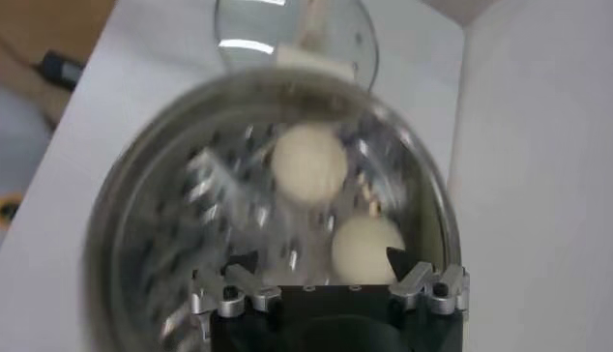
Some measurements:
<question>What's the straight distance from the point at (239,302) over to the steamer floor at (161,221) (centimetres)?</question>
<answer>approx. 15.8 cm</answer>
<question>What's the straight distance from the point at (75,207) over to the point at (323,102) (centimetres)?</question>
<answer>approx. 31.7 cm</answer>
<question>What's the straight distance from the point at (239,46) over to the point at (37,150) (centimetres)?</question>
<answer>approx. 69.0 cm</answer>
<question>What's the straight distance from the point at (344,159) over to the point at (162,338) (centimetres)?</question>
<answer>approx. 21.8 cm</answer>
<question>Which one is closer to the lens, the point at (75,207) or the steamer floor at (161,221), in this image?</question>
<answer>the steamer floor at (161,221)</answer>
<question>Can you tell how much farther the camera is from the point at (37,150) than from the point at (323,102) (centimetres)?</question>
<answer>approx. 51.7 cm</answer>
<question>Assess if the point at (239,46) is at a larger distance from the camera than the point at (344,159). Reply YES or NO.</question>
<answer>YES</answer>
